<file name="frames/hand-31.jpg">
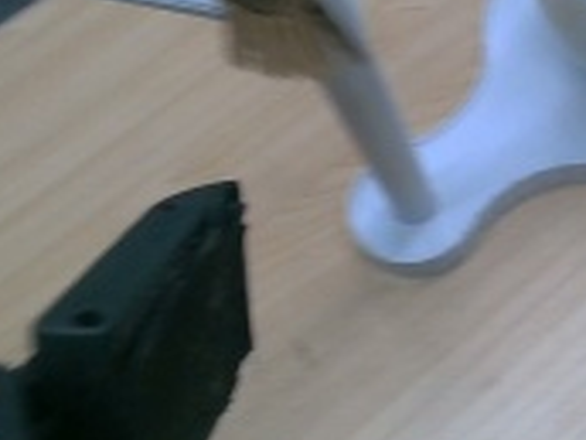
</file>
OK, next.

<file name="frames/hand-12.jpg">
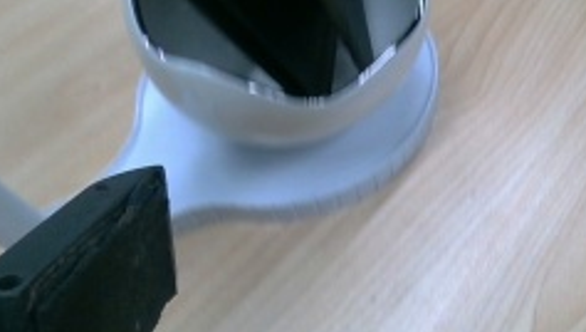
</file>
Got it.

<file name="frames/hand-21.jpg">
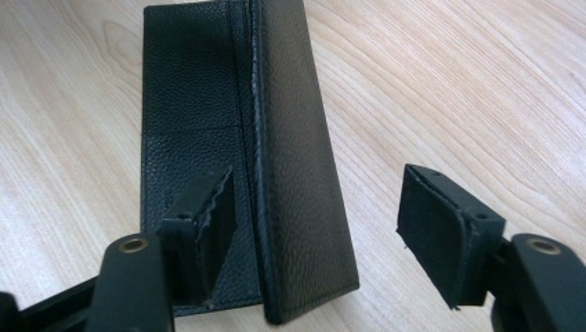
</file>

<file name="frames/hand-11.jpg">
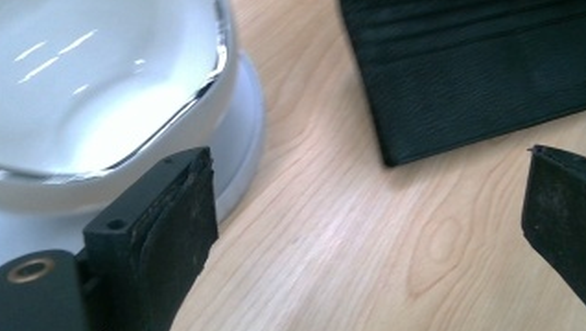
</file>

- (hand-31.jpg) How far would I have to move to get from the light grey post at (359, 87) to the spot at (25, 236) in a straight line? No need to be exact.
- 0.23 m
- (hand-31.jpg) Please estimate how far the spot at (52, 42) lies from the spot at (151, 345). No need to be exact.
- 0.42 m
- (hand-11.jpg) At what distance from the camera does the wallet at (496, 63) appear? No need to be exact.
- 0.21 m
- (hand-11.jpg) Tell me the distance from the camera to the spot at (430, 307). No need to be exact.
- 0.18 m
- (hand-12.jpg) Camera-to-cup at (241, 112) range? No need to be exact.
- 0.22 m
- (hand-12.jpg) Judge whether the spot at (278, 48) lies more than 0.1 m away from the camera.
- yes
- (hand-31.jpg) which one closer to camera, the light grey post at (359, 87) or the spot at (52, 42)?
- the light grey post at (359, 87)
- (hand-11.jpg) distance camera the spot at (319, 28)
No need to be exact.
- 0.27 m
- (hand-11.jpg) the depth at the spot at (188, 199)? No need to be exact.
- 0.09 m
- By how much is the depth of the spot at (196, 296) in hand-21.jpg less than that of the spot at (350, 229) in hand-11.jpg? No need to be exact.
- 0.13 m
